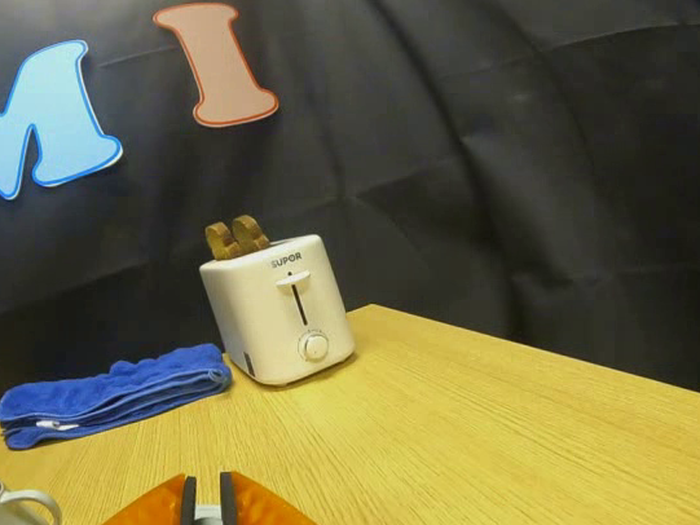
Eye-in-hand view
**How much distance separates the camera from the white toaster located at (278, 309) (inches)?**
~17.2 inches

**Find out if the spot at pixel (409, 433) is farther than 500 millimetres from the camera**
No

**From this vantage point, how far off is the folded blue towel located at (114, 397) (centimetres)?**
~41.7 centimetres

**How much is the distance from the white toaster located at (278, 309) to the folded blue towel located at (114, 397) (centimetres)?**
~24.2 centimetres

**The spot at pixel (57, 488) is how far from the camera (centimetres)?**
~24.3 centimetres

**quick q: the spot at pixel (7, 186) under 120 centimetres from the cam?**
Yes

